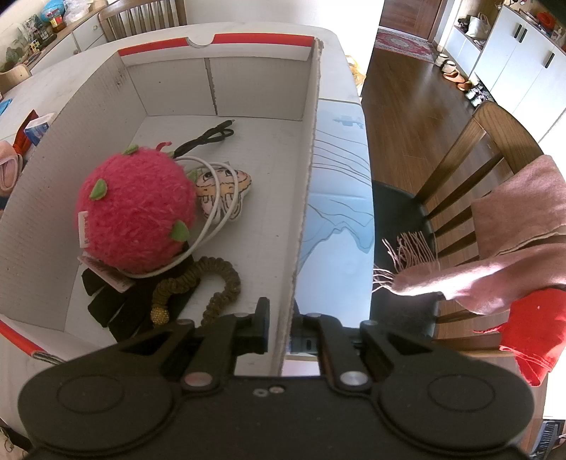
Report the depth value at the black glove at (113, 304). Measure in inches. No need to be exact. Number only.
7

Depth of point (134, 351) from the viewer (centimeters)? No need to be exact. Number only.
7

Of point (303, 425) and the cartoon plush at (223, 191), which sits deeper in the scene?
cartoon plush at (223, 191)

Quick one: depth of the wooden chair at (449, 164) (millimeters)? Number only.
491

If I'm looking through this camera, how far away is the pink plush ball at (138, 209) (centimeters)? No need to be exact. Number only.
15

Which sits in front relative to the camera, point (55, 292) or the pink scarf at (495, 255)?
point (55, 292)

